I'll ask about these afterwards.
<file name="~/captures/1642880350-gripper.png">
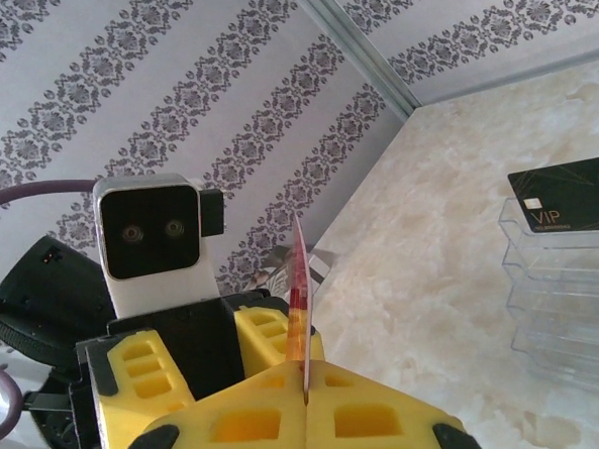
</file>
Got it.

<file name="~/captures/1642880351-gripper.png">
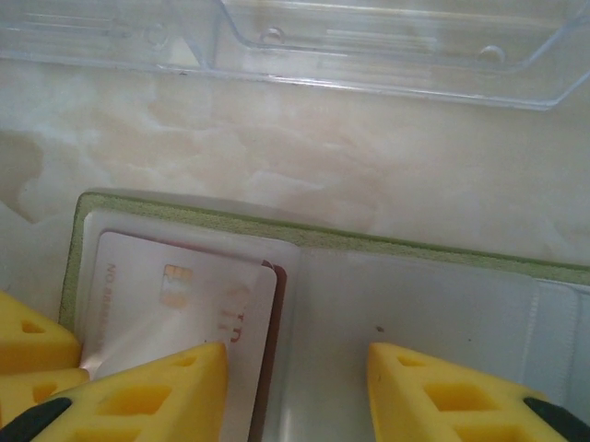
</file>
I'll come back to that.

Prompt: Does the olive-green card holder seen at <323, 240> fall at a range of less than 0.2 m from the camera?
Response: Yes

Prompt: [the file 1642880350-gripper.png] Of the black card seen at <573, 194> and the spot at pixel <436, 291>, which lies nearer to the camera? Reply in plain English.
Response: Comparing the black card seen at <573, 194> with the spot at pixel <436, 291>, the nearer to the camera is the black card seen at <573, 194>.

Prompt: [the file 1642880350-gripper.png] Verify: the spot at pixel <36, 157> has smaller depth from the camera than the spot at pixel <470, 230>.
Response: No

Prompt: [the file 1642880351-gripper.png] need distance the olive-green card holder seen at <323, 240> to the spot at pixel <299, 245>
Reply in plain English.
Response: The actual distance between the olive-green card holder seen at <323, 240> and the spot at pixel <299, 245> is close to 0.007 m.

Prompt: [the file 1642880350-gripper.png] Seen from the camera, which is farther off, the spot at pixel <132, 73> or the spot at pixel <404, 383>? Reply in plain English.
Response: Comparing the spot at pixel <404, 383> and the spot at pixel <132, 73>, the more distant object is the spot at pixel <132, 73>.

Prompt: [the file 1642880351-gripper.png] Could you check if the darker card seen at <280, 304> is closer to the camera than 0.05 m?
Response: No

